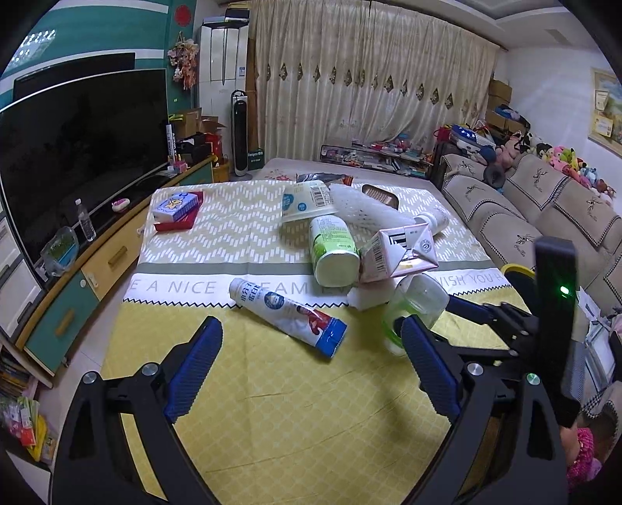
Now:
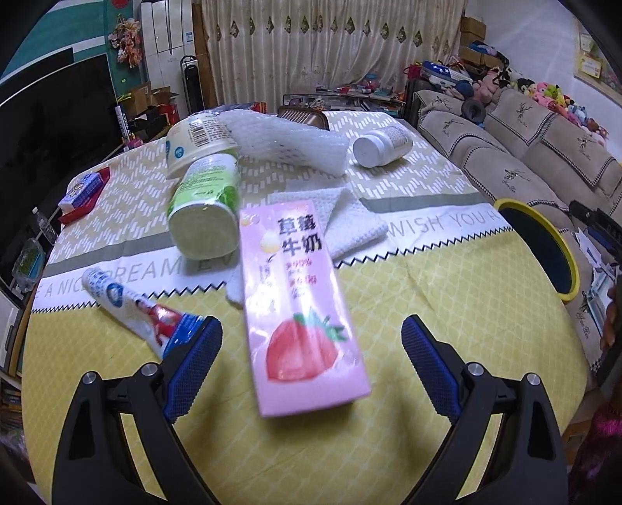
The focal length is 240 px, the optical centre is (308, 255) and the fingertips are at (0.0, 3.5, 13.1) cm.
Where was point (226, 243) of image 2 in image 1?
[349, 278]
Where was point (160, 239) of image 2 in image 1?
[283, 268]
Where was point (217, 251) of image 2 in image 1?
[342, 283]
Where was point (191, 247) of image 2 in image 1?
[328, 278]
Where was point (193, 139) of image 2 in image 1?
[314, 200]
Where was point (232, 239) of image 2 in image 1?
[353, 277]
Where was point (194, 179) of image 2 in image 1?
[329, 234]
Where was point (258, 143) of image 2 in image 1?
[348, 210]
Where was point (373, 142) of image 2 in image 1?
[426, 221]
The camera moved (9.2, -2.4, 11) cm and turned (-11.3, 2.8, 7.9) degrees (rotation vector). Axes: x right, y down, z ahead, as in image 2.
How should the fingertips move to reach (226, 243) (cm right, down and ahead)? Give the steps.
Match in image 1: (349, 278)
Lens distortion: small
Corrected for the turn = (349, 278) rotated by (11.3, -2.8, -7.9) degrees = (337, 226)
Parallax in x = 337 - 226 = 111 px
Pixels from centre = 337 - 308 = 29 px
Depth = (focal length * move right - pixels from centre * move ahead) / parallax = (240 * 9.2 - 29 * 11) / 111 = (2208 - 319) / 111 = 1889 / 111 = 17.0 cm
Right of the camera: about -6.1 cm
Down from the camera: about -0.9 cm
From the fingertips = (right, down, depth) - fingertips = (-6.1, -0.9, 17.0) - (0.0, 3.5, 13.1) = (-6.1, -4.4, 3.9) cm
Between the fingers? no
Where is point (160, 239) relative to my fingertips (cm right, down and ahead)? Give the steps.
Match in image 1: (283, 268)
Lens distortion: too large to triangulate
Depth: about 19.7 cm
Right of the camera: about -14.1 cm
Down from the camera: about -1.5 cm
From the fingertips = (right, down, depth) - fingertips = (-14.1, -1.5, 19.7) - (0.0, 3.5, 13.1) = (-14.1, -5.0, 6.6) cm
Between the fingers? no
